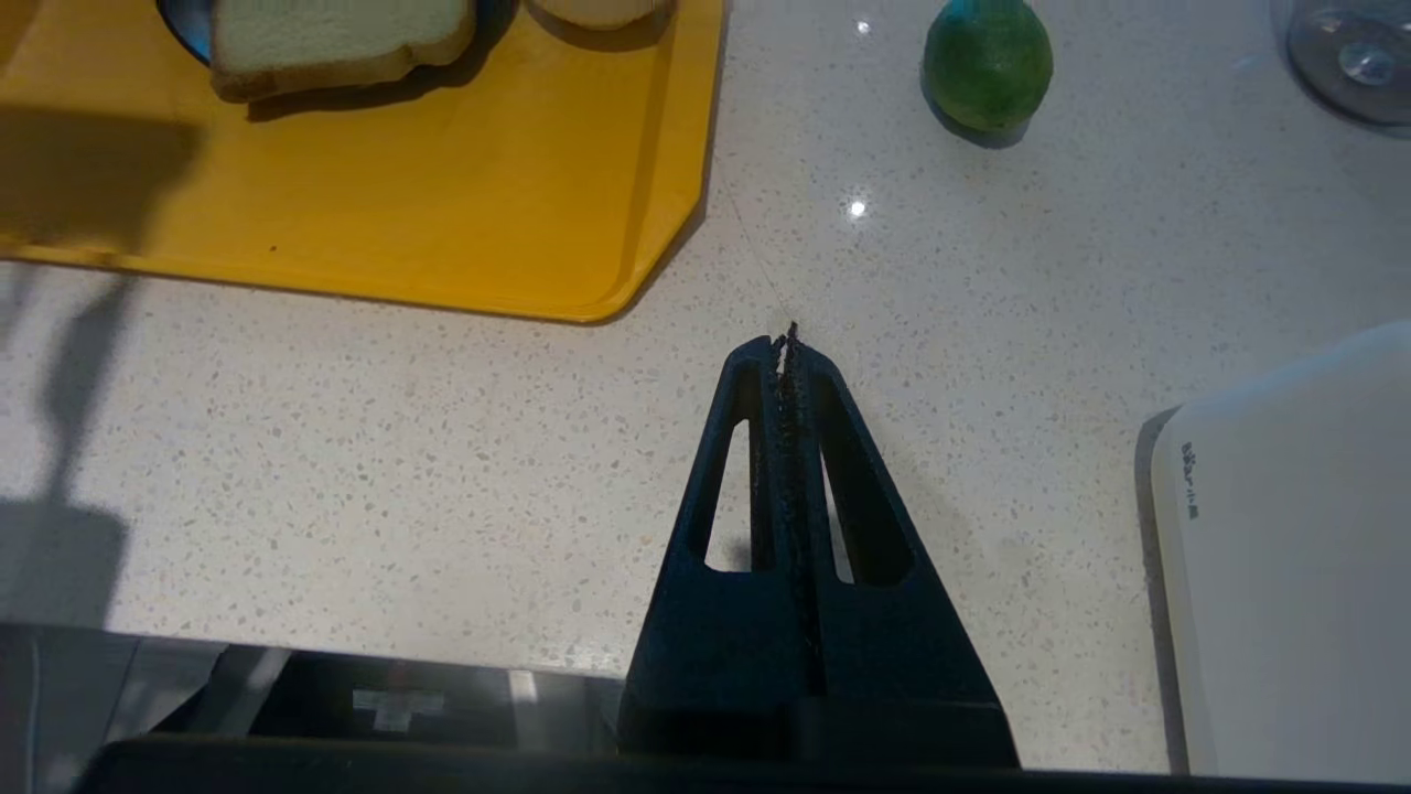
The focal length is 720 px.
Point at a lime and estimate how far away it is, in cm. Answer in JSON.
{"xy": [987, 62], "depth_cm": 37.4}
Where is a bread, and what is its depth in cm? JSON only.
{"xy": [291, 45], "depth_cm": 36.7}
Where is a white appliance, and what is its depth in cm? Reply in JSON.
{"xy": [1281, 455], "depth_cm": 26.6}
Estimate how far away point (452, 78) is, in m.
0.41
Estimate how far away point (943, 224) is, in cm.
39.8
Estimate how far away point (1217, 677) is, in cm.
28.5
